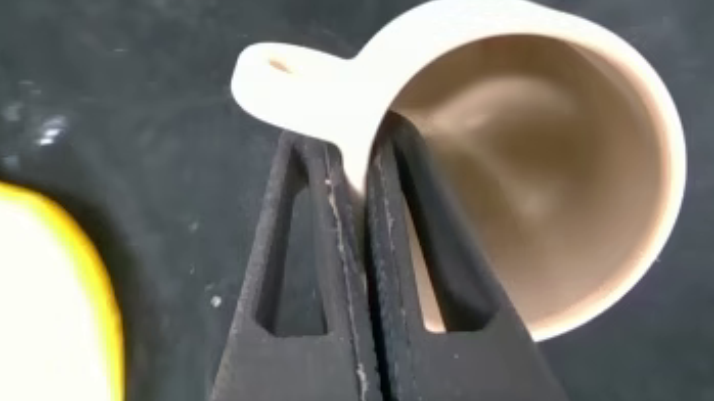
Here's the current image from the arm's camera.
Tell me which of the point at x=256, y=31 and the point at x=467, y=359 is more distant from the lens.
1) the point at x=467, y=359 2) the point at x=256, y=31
2)
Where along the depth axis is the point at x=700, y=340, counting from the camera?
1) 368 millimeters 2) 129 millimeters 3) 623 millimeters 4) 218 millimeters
4)
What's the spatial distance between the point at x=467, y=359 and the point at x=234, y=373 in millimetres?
26 millimeters
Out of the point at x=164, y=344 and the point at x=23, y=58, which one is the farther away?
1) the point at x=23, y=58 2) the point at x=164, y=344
2)
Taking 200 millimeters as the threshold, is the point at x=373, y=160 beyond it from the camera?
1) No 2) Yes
1)
